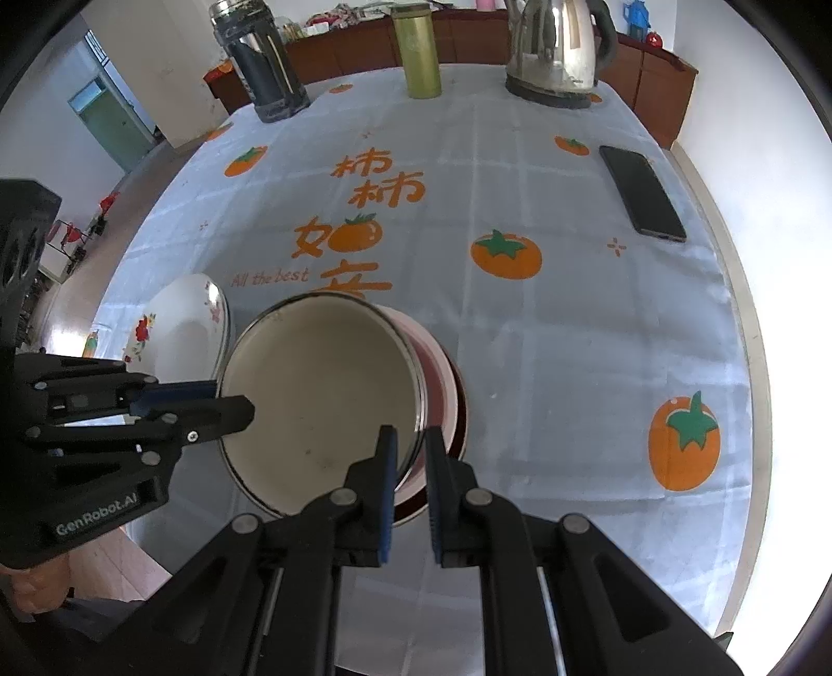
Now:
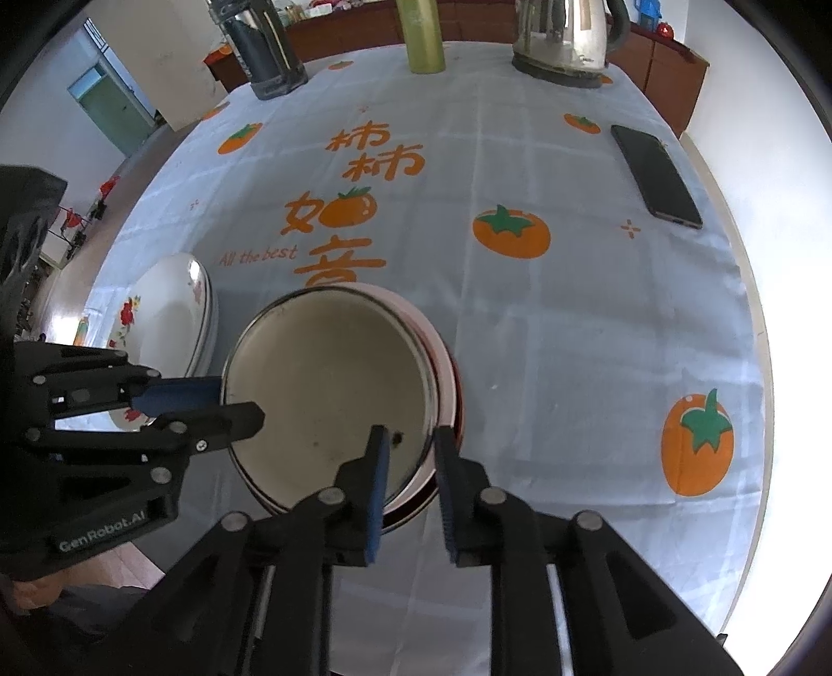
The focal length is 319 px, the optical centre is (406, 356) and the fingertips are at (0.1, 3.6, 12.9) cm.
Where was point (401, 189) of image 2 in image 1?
[404, 215]
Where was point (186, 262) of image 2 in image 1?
[203, 283]
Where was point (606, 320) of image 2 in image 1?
[596, 331]
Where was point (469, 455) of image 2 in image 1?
[468, 458]
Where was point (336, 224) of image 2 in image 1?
[345, 249]
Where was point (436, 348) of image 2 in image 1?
[439, 360]
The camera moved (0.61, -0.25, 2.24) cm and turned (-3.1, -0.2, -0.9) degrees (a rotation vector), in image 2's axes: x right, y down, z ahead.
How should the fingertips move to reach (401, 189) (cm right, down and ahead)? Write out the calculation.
Same point in image 1: (404, 215)
Lens distortion: too large to triangulate
Estimated depth ≈ 26.8 cm
Right of the camera ≈ -0.5 cm
Down from the camera ≈ -15.5 cm
Offset = (right, down, depth) - fingertips = (-0.5, -15.5, 26.8) - (0.1, 3.6, 12.9) = (-0.6, -19.1, 13.9) cm
Would closing now pinch that exact spot? no
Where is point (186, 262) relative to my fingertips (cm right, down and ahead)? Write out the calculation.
Same point in image 1: (203, 283)
Lens distortion: too large to triangulate
Estimated depth ≈ 23.7 cm
Right of the camera ≈ -20.6 cm
Down from the camera ≈ -8.7 cm
Offset = (right, down, depth) - fingertips = (-20.6, -8.7, 23.7) - (0.1, 3.6, 12.9) = (-20.7, -12.3, 10.8) cm
Would closing now pinch that exact spot? no
